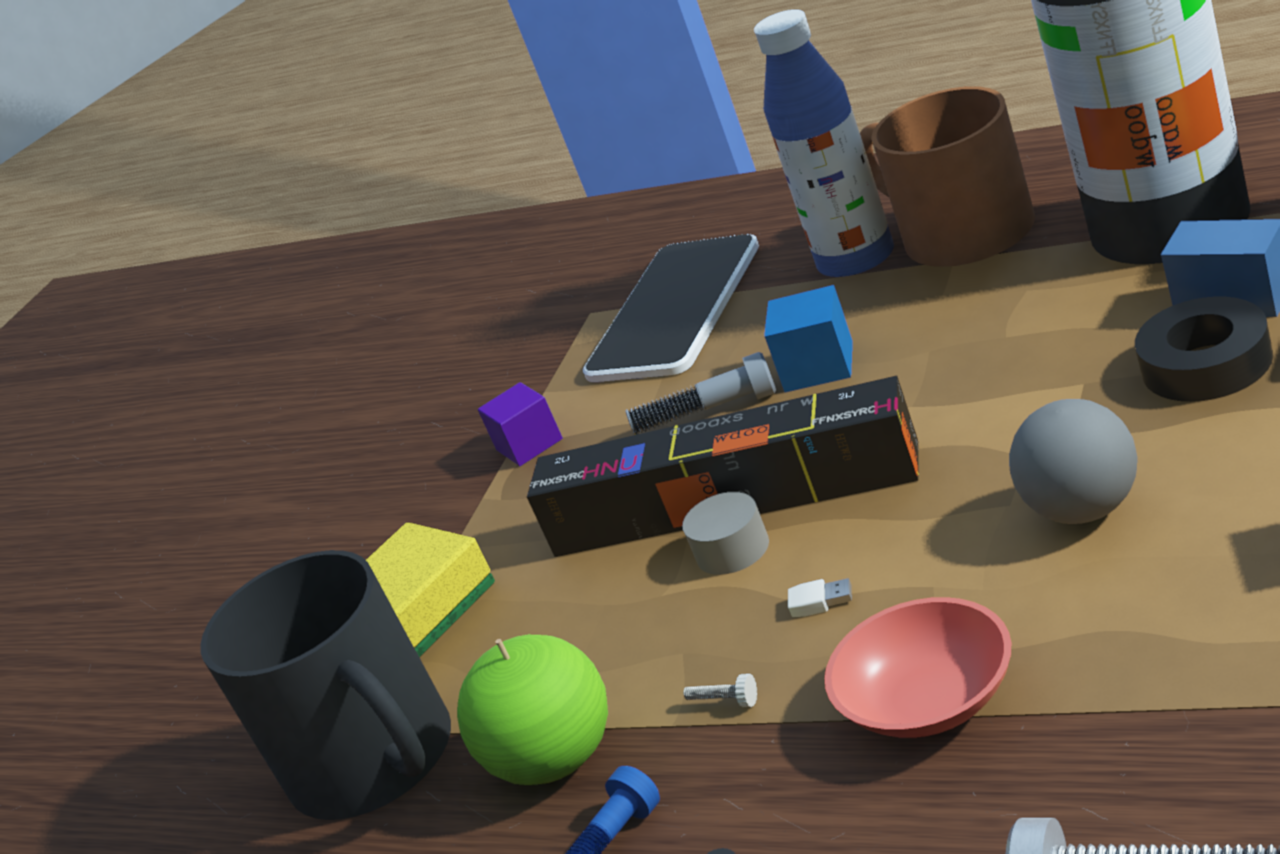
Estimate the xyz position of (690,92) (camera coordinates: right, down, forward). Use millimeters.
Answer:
(67, -446, 2436)

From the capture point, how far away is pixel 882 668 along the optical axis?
79.2cm

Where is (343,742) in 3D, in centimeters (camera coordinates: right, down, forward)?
(-13.3, 14.2, 82.1)

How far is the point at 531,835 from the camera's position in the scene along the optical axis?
79.3 cm

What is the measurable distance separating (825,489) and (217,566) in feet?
1.256

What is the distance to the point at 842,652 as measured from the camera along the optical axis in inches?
30.98

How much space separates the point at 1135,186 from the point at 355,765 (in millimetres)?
504

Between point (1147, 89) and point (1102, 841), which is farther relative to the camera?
point (1147, 89)

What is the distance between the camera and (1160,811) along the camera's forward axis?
684 millimetres

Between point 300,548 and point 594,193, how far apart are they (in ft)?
5.203

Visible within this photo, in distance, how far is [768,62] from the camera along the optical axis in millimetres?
1053

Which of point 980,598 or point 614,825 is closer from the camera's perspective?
point 614,825

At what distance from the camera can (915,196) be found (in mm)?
1052

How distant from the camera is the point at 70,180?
4.015 meters

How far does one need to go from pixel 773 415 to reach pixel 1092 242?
9.36 inches

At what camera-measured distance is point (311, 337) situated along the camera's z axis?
130.2 cm

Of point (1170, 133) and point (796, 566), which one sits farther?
point (1170, 133)
